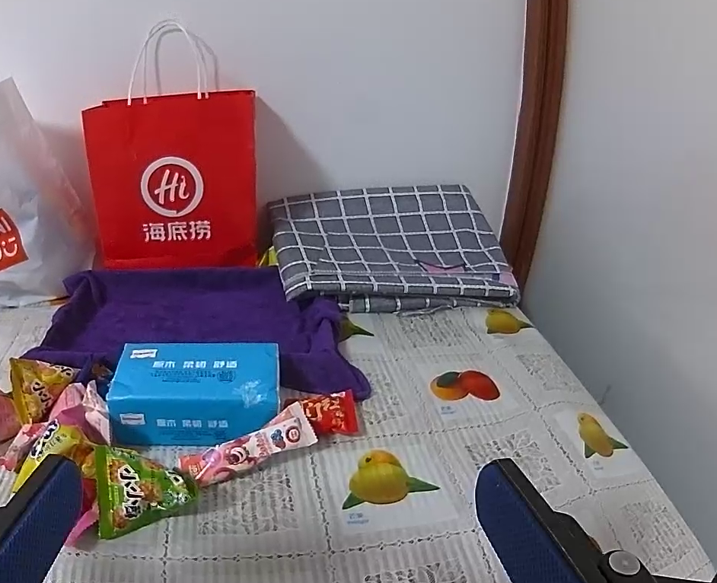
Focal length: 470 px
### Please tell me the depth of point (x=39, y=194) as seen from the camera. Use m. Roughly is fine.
0.51 meters

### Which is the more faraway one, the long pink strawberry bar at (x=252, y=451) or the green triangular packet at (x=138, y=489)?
the long pink strawberry bar

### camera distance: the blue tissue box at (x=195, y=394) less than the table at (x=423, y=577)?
nope

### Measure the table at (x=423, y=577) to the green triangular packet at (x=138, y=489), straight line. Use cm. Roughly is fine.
22 centimeters

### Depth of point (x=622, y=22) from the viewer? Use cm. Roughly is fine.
52 centimeters

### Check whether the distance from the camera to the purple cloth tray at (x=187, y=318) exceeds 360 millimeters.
yep

